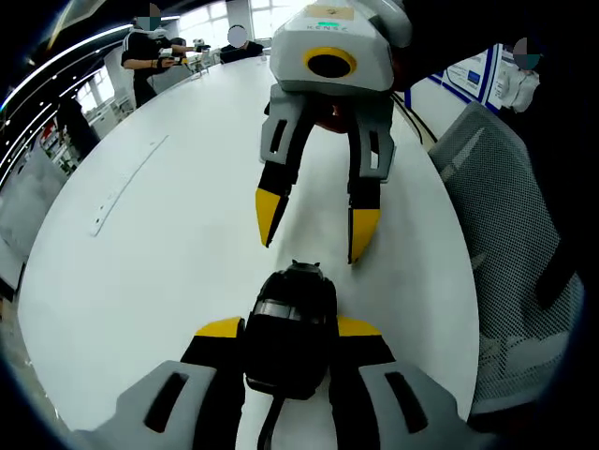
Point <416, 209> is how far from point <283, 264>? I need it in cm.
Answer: about 18.4 cm
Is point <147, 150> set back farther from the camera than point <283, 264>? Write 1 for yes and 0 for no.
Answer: 1
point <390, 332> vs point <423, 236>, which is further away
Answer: point <423, 236>
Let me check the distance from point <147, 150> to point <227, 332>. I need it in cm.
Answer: about 47.9 cm
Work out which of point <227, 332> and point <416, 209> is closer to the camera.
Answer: point <227, 332>
